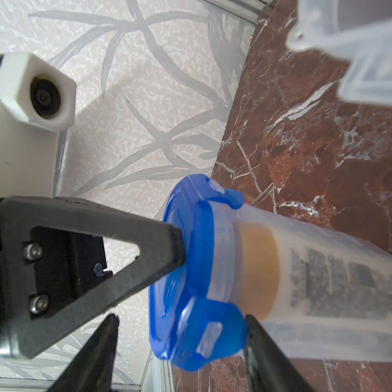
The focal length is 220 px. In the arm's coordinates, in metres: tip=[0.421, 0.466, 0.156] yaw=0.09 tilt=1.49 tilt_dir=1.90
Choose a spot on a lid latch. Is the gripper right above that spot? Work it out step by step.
Lid latch: pixel (213, 333)
Going straight down, the gripper lands at: (280, 338)
Error right in the picture ≈ 0.012 m (measured in the arm's xy plane; from this camera angle, the point appears left of the landing spot)
Error up in the picture ≈ -0.007 m (measured in the arm's xy plane; from this camera angle, the point appears above the landing spot)
Picture right, in the arm's axes = (cos(yaw), sin(yaw)) = (cos(0.09), sin(0.09)) = (0.996, 0.090)
Picture up, in the arm's axes = (-sin(yaw), cos(yaw)) = (-0.090, 0.996)
Move = error right * picture right + error up * picture up = 0.012 * (0.996, 0.090) + (-0.007) * (-0.090, 0.996) = (0.013, -0.006) m
Goal = tip + move = (0.421, 0.466) + (0.013, -0.006) = (0.434, 0.460) m
Distance to move = sqrt(0.013^2 + (-0.006)^2) = 0.014 m
Lined up (within 0.02 m)? 0.014 < 0.02, so yes
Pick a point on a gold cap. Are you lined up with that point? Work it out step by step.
Gold cap: pixel (260, 274)
Going straight down, the gripper lands at: (280, 338)
Error right in the picture ≈ 0.026 m (measured in the arm's xy plane; from this camera angle, the point appears left of the landing spot)
Error up in the picture ≈ 0.013 m
Picture right, in the arm's axes = (cos(yaw), sin(yaw)) = (cos(0.09), sin(0.09)) = (0.996, 0.090)
Picture up, in the arm's axes = (-sin(yaw), cos(yaw)) = (-0.090, 0.996)
Move = error right * picture right + error up * picture up = 0.026 * (0.996, 0.090) + 0.013 * (-0.090, 0.996) = (0.025, 0.015) m
Goal = tip + move = (0.421, 0.466) + (0.025, 0.015) = (0.446, 0.481) m
Distance to move = sqrt(0.025^2 + 0.015^2) = 0.029 m
Lined up (within 0.02 m)? 0.029 >= 0.02, so no
